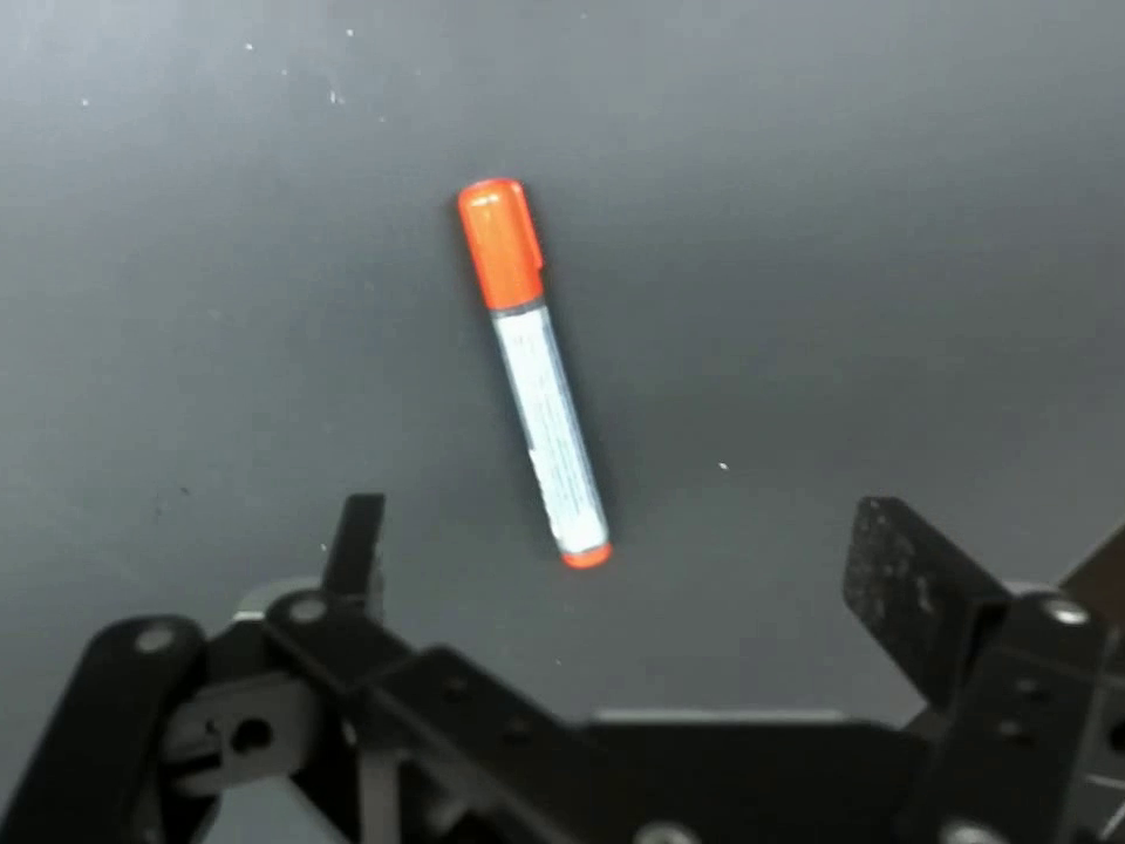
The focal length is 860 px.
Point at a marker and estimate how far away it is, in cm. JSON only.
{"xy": [491, 201], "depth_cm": 25.1}
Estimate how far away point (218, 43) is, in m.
0.25
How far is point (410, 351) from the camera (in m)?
0.28
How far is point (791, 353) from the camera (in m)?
0.28
